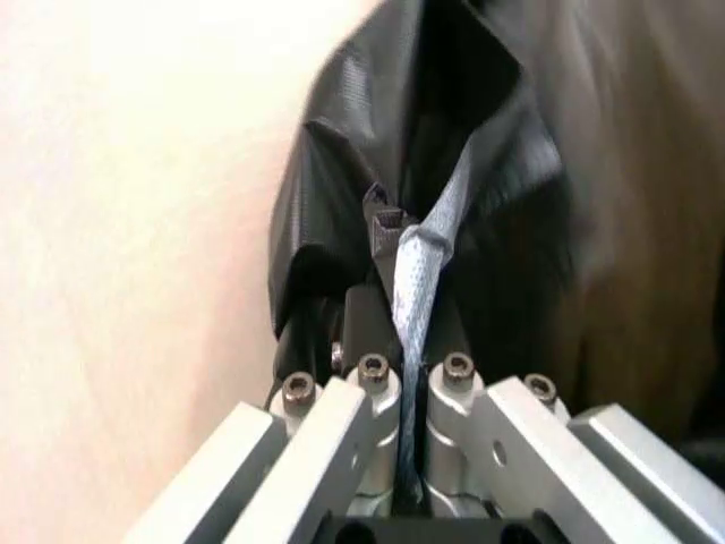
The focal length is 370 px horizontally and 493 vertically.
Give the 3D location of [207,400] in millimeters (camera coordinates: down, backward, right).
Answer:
(60, -234, -98)

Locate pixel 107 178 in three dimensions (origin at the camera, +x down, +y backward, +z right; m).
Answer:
(-0.037, -0.187, -0.131)

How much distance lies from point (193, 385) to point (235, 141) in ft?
0.378

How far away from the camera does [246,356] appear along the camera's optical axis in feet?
0.787

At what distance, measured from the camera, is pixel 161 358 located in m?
0.217

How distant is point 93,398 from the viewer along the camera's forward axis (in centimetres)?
20.4

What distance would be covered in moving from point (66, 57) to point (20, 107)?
2.6 centimetres

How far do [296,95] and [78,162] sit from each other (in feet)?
0.379

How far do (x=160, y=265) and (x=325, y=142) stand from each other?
12.0 cm

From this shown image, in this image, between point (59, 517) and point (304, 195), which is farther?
point (59, 517)

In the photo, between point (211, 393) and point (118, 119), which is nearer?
point (118, 119)

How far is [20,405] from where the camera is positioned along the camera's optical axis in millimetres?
190

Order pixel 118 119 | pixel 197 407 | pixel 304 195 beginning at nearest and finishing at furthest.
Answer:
pixel 304 195 < pixel 118 119 < pixel 197 407

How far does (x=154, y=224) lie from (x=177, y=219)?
12 mm

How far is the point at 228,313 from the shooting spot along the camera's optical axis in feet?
0.751

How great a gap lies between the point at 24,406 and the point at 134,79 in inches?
5.51

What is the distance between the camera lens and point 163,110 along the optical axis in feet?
0.630

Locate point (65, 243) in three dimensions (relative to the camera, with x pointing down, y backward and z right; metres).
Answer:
(-0.012, -0.184, -0.150)

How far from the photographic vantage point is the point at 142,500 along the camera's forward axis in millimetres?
228

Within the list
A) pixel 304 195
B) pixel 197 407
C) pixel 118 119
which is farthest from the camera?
pixel 197 407

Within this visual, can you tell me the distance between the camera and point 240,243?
22.3 centimetres

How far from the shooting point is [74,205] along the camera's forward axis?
0.183 metres

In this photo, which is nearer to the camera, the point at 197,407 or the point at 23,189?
the point at 23,189
